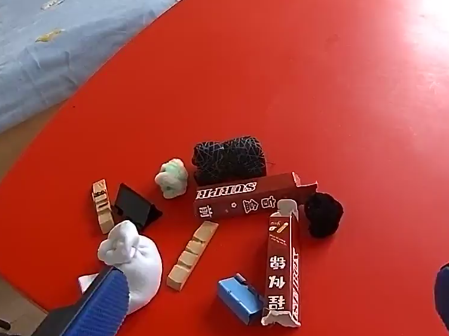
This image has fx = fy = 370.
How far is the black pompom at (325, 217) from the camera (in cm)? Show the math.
Physical size ≈ 3.2 cm
Opposite edges: (319, 192), (330, 235)
Size in pixels = √((330 - 319)² + (235 - 192)²) = 44 px
Depth = focal length × physical size / size in pixels = 370 × 3.2 / 44 = 26.9 cm
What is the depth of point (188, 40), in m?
0.479
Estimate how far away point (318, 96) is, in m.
0.377
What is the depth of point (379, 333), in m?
0.210
